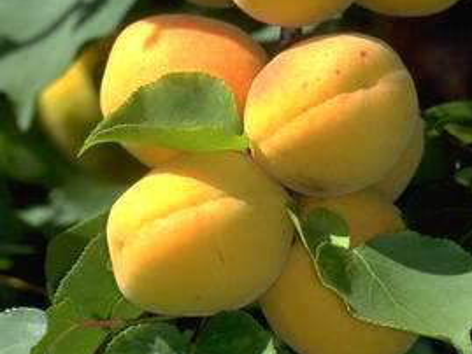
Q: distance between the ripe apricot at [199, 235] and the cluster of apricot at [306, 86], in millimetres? around 48 millimetres
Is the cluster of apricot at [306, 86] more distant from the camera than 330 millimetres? yep
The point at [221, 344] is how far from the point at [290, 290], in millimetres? around 23 millimetres
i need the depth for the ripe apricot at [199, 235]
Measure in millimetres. around 748 millimetres
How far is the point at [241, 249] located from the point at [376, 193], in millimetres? around 58 millimetres
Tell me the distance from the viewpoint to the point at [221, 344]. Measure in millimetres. around 772 millimetres
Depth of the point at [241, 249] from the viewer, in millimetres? around 751 millimetres
